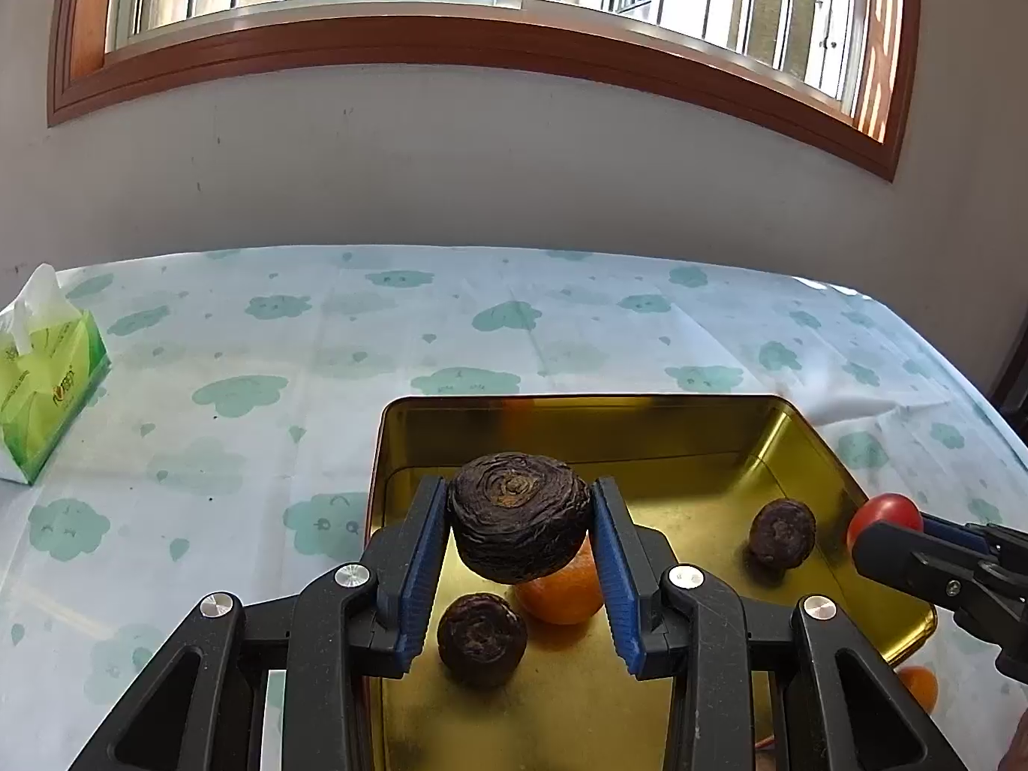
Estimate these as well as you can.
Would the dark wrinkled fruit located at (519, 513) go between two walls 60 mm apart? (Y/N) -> Y
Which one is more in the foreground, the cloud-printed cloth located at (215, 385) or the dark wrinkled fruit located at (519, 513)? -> dark wrinkled fruit
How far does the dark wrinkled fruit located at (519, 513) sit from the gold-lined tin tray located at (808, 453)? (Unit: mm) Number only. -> 208
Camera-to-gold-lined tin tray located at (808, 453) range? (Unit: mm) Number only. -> 227
